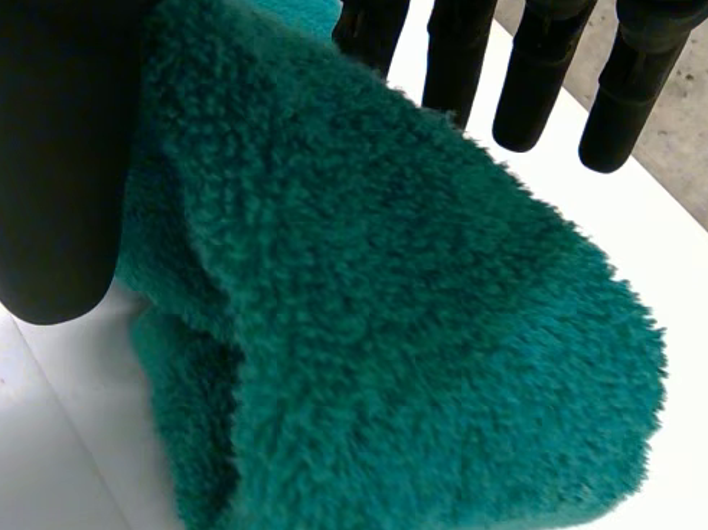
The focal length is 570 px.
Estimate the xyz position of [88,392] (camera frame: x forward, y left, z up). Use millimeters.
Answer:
(130, 61, -29)

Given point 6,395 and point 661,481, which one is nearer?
point 6,395

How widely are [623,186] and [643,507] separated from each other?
1.085 feet

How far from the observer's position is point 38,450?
0.12m

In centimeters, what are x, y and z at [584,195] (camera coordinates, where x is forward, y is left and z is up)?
(40.4, -16.5, 5.0)

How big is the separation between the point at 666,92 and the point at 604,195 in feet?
0.55

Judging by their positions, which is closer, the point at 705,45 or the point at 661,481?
the point at 661,481

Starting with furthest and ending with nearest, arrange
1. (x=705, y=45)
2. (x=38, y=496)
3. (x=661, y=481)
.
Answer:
(x=705, y=45)
(x=661, y=481)
(x=38, y=496)

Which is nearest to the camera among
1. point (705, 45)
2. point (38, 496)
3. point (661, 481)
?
point (38, 496)

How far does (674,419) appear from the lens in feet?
0.82

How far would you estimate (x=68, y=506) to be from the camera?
0.12 metres

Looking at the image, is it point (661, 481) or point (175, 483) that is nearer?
point (175, 483)

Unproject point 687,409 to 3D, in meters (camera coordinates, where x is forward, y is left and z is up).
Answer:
(0.263, -0.159, -0.069)

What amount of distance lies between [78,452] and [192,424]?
2.5cm

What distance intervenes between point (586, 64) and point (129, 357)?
54.4 centimetres

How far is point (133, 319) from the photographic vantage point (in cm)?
14.3

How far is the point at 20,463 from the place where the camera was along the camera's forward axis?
0.12 m

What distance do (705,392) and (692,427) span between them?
0.04 metres

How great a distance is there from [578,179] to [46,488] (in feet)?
1.30

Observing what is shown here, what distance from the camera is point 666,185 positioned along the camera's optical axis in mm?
528

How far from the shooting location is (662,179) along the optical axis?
530mm

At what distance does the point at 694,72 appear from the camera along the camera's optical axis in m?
0.50

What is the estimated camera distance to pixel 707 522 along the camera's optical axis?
0.21 m
